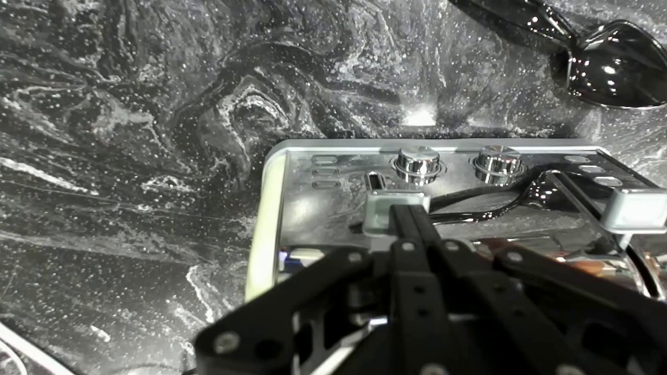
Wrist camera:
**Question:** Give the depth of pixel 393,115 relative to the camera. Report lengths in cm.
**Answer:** 30.5 cm

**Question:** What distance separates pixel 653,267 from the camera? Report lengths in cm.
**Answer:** 20.5 cm

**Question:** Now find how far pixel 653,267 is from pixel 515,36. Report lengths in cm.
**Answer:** 17.8 cm

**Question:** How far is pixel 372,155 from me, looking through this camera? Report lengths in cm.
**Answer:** 27.9 cm

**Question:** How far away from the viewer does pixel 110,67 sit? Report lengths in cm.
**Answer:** 27.4 cm

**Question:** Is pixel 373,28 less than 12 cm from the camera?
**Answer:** no

